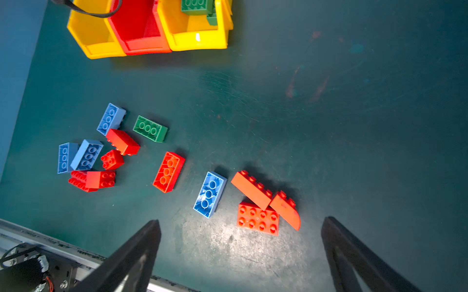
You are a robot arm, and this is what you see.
Should a person facing the camera turn left to look at the blue brick located at (x=114, y=114)?
[A] yes
[B] no
B
If this photo were rotated 180 degrees, which would then sit nearer the bottom edge, the red lego located at (x=173, y=161) or the blue brick located at (x=114, y=114)?
[A] the red lego
[B] the blue brick
B
In a per-half count of items, which half's total, right or left, does the blue brick located at (x=114, y=114) add to?
[A] right
[B] left
B
